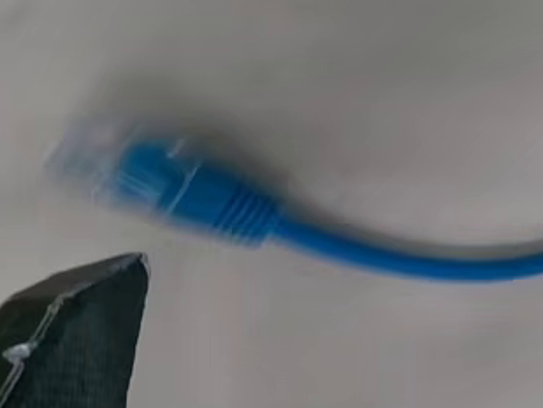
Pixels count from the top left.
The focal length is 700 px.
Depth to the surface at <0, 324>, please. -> It's roughly 0.073 m from the lens.
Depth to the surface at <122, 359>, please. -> It's roughly 0.091 m from the lens.
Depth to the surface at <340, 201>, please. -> It's roughly 0.139 m from the lens.
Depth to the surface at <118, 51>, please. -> It's roughly 0.119 m from the lens.
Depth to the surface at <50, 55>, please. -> It's roughly 0.116 m from the lens.
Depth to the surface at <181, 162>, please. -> It's roughly 0.125 m from the lens.
